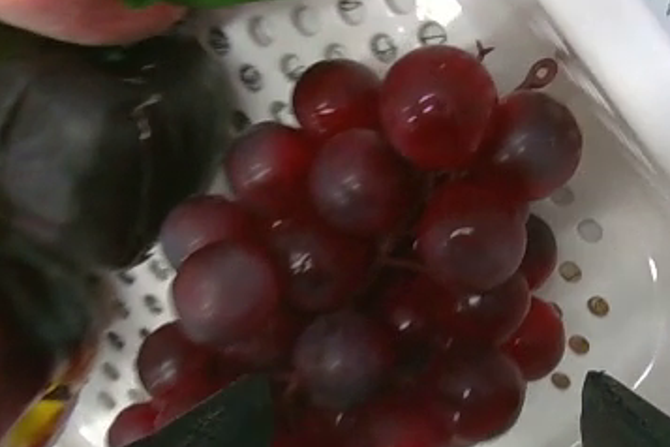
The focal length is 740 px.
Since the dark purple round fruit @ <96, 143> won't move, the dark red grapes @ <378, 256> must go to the left in the image to meet it.
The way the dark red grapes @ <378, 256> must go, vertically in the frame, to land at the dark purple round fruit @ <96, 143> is up.
